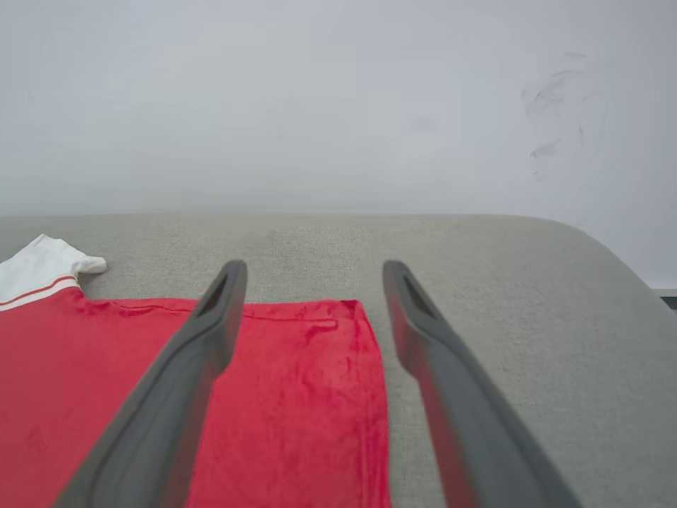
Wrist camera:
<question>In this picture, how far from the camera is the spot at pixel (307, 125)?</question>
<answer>22 in</answer>
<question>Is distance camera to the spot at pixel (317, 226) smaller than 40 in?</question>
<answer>yes</answer>
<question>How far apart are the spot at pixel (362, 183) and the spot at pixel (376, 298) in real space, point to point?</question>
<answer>14 in</answer>
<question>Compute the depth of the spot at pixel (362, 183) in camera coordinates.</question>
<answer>25 in</answer>
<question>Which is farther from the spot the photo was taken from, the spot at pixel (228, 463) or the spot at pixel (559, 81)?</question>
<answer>the spot at pixel (559, 81)</answer>
